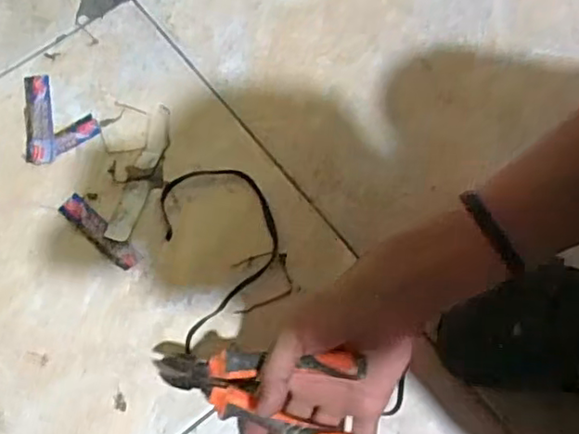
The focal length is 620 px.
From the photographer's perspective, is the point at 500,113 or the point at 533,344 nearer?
the point at 533,344

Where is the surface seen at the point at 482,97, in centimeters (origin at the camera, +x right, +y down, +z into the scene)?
(19.2, -11.9, 63.3)

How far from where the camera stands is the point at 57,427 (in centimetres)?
51.2

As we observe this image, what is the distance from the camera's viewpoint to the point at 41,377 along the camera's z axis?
0.529 metres

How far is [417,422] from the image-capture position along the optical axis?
0.531m

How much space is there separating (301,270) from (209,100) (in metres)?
0.197

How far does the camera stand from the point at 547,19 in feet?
2.238

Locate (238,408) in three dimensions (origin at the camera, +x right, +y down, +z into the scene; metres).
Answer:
(-0.038, 0.141, 0.456)

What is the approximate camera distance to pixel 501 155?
0.597 meters

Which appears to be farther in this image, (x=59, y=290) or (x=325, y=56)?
(x=325, y=56)

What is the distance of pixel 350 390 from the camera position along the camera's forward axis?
45.5cm

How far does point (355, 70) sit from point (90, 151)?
0.276m

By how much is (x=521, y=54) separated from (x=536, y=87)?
0.047 m

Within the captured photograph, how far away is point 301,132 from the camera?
614mm

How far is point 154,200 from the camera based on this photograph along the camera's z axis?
0.585 meters

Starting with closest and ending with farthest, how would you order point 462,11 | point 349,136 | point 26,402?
point 26,402, point 349,136, point 462,11

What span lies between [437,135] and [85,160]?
34.1 cm

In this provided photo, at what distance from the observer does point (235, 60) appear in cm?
63.6

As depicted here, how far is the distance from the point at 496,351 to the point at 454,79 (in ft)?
0.902

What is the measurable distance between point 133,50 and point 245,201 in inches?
8.26

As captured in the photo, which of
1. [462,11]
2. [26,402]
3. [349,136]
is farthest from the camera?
[462,11]

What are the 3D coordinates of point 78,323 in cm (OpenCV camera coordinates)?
(-18.8, 9.5, 54.5)

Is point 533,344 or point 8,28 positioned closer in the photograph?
point 533,344
